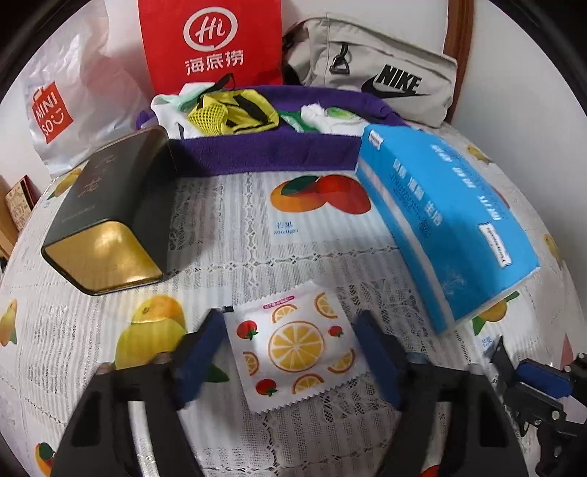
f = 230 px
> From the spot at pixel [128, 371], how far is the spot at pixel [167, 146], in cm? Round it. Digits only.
17
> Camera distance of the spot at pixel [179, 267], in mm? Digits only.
139
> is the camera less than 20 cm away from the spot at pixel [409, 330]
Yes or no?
yes
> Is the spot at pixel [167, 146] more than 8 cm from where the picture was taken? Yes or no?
yes
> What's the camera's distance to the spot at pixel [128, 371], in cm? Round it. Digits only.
6
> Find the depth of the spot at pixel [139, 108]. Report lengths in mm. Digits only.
260
